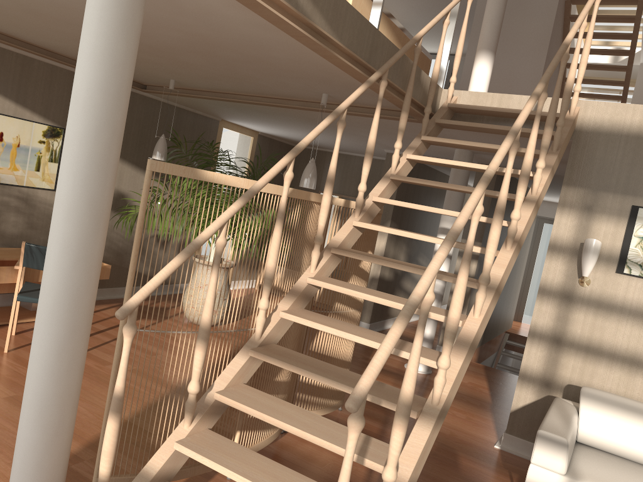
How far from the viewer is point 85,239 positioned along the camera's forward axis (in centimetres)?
206

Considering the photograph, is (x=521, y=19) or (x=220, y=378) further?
(x=521, y=19)

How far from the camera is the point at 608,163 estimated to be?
4.01 meters

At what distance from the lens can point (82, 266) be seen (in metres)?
2.07

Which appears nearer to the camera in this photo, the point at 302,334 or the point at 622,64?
the point at 302,334

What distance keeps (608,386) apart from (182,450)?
10.2 ft

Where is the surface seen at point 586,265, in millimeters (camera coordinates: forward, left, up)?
(3937, -1871, -175)

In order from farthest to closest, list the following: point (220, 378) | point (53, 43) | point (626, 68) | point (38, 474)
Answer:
point (626, 68) > point (53, 43) > point (220, 378) > point (38, 474)

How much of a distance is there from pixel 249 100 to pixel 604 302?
362cm

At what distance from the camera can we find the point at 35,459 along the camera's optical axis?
211cm

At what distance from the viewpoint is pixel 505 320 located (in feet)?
30.5

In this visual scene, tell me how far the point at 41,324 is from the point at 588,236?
11.8 feet

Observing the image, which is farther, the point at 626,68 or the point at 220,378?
the point at 626,68

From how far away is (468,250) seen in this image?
2261mm

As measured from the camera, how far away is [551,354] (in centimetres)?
416

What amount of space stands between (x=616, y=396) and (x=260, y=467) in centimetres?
253

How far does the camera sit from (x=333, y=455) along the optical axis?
3.62 meters

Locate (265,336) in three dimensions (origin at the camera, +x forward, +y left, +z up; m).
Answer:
(2.77, 0.28, -0.47)

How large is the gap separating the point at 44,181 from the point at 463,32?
4136 mm

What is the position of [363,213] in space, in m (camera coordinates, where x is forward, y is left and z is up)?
(3.47, -0.26, 0.17)

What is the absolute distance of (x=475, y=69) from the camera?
5770mm

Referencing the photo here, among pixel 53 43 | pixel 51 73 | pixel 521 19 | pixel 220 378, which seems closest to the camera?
pixel 220 378

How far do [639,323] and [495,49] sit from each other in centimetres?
317
